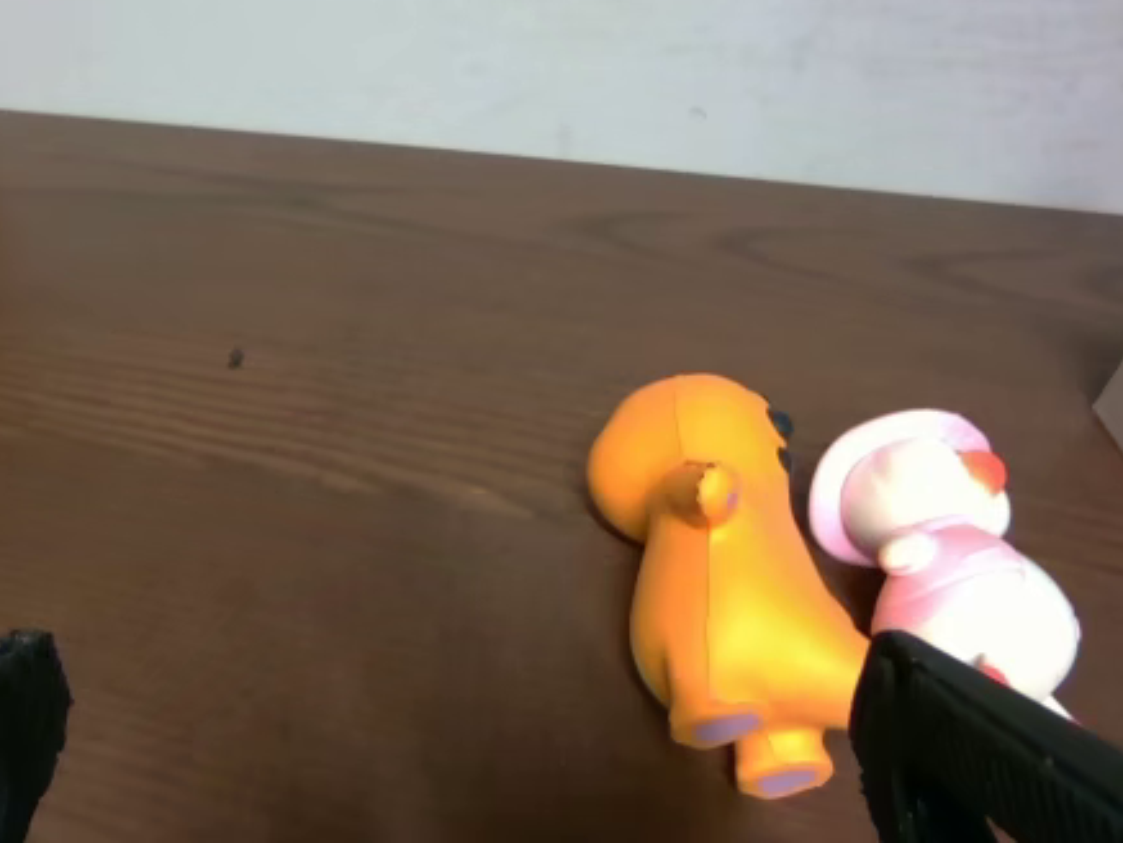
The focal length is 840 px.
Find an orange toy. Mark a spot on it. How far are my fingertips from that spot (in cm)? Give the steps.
Where the fingertips would meet: pixel (438, 677), depth ≈ 9.5 cm
Orange toy: pixel (751, 648), depth ≈ 22.3 cm
Forward = object depth - fingertip depth = 22.3 - 9.5 = 12.8 cm
Right of the fingertips ≈ 8.3 cm
Down from the fingertips ≈ 3.8 cm
Straight-line distance = sqrt(forward^2 + right^2 + down^2) = sqrt(12.8^2 + 8.3^2 + 3.8^2) = 15.7 cm
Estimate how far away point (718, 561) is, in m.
0.239
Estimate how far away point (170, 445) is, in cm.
35.6
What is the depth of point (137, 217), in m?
0.525
